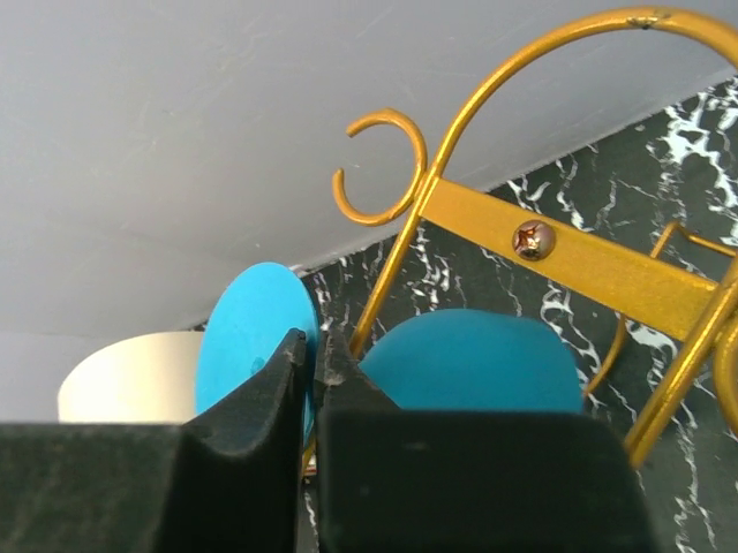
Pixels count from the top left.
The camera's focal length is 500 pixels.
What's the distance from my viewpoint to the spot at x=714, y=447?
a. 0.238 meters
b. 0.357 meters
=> b. 0.357 meters
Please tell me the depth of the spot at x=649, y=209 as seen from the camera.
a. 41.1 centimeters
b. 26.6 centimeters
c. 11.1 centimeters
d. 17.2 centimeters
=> a. 41.1 centimeters
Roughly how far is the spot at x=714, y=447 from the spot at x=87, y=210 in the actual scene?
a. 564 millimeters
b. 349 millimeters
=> a. 564 millimeters
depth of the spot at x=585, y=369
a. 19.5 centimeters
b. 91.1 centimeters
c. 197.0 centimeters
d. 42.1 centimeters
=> d. 42.1 centimeters
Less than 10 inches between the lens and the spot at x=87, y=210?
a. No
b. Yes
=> a. No
